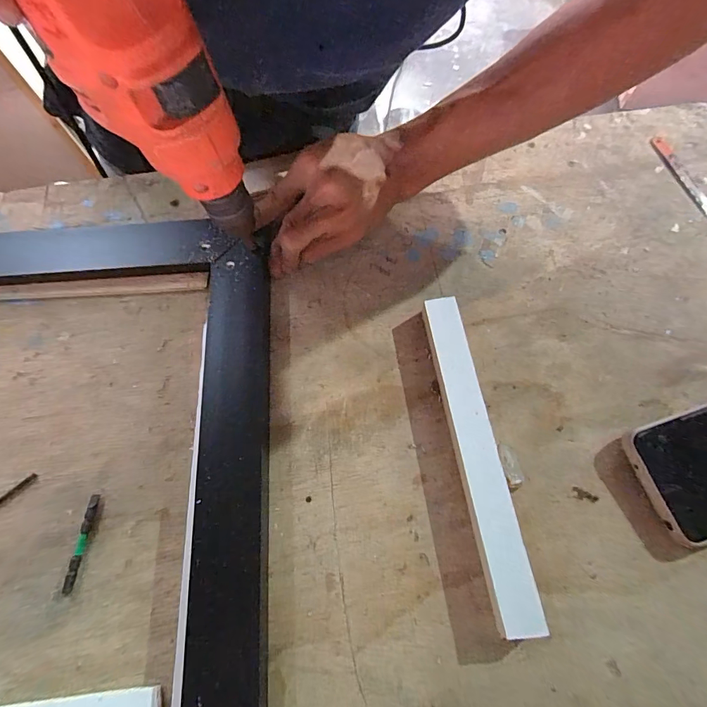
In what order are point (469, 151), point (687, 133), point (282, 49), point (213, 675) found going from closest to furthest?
point (213, 675) → point (282, 49) → point (469, 151) → point (687, 133)

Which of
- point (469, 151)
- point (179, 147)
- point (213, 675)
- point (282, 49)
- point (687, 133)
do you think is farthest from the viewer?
point (687, 133)

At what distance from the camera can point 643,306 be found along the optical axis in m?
0.322

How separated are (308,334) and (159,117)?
175 millimetres

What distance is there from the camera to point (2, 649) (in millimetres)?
253

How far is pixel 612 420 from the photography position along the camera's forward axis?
290 millimetres

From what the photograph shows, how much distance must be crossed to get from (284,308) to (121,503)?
7.42 inches

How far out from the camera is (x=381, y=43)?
10.28 inches

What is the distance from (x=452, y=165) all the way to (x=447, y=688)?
36.5 centimetres

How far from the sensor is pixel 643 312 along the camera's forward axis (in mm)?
320

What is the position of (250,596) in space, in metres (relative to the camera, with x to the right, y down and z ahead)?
(-0.068, 0.161, 0.261)

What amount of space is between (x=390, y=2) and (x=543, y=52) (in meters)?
0.114

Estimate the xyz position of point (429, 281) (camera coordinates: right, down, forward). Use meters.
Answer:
(0.066, -0.062, 0.338)

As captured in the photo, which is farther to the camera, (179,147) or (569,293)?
(569,293)

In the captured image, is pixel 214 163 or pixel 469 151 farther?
pixel 469 151

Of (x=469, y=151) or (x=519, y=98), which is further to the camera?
(x=469, y=151)

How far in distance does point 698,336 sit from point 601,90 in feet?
0.670

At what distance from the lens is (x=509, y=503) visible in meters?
0.256

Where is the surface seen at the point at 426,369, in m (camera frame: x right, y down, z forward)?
(0.058, 0.013, 0.312)

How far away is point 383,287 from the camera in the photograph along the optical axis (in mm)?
340

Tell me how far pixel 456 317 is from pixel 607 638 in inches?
8.91

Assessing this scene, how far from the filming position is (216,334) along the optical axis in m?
0.308

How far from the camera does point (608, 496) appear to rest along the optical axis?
269 mm
